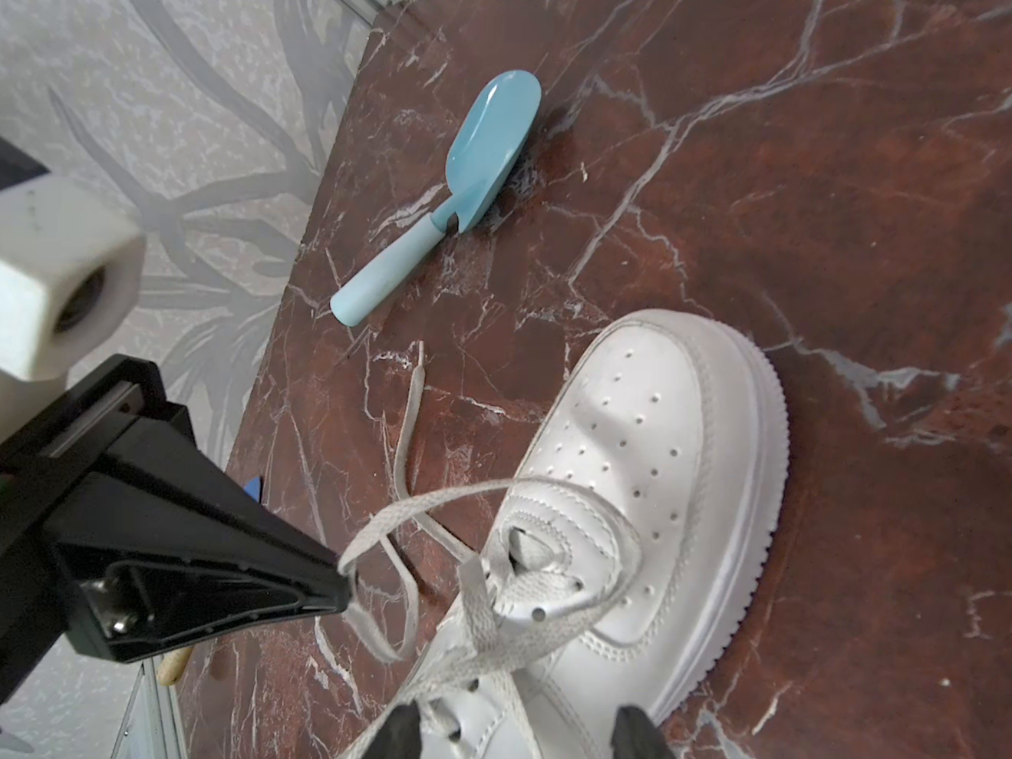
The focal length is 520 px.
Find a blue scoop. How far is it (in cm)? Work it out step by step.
Position in the image: (484, 151)
Edges: (359, 322), (536, 79)
Apparent size = sqrt((536 - 359)^2 + (322 - 79)^2) = 301 px
Real size ≈ 19.2 cm
Depth = focal length * real size / apparent size = 520 * 19.2 / 301 = 33.2 cm
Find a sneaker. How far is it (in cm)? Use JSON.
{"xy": [617, 567], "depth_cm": 13.9}
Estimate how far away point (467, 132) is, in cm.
33.0
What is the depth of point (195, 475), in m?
0.162
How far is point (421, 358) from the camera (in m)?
0.346
